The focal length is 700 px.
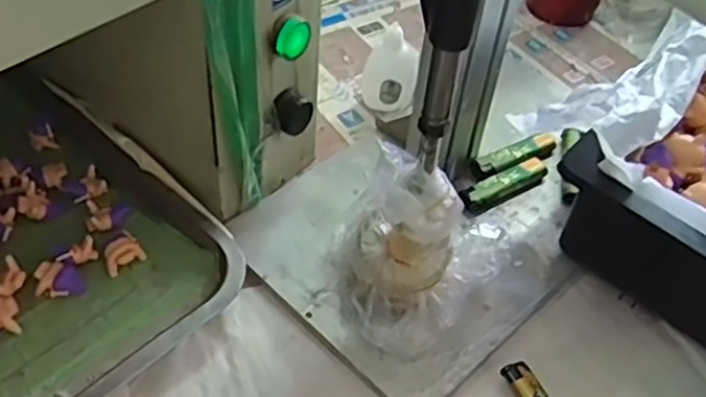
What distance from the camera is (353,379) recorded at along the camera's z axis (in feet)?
1.484

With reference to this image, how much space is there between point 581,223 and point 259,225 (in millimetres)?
232

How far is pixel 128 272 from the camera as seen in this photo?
480 millimetres

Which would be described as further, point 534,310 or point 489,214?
point 489,214

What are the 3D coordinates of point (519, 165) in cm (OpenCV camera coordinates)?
(13.6, -2.7, 57.7)

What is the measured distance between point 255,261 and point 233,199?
0.159ft

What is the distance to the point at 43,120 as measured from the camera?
22.06 inches

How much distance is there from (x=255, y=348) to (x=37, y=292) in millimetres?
146

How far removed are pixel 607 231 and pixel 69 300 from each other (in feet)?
1.167

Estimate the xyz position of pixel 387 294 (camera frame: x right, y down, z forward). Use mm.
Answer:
(23, 63, 464)

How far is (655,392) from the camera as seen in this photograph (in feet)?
1.512

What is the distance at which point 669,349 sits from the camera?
0.481m

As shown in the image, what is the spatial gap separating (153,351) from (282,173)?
0.184 metres

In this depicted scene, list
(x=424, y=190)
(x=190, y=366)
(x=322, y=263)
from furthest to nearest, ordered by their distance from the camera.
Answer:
1. (x=322, y=263)
2. (x=190, y=366)
3. (x=424, y=190)

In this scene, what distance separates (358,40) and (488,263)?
12.07 inches

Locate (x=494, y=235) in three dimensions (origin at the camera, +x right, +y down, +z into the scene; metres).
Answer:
(0.099, 0.026, 0.493)

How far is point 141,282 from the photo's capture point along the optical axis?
47.7 cm

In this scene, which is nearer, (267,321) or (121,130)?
(267,321)

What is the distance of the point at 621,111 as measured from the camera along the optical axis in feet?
1.399

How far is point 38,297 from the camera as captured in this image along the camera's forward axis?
0.457m

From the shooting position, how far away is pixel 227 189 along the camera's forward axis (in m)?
0.502

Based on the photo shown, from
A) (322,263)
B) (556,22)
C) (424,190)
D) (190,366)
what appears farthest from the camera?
(556,22)
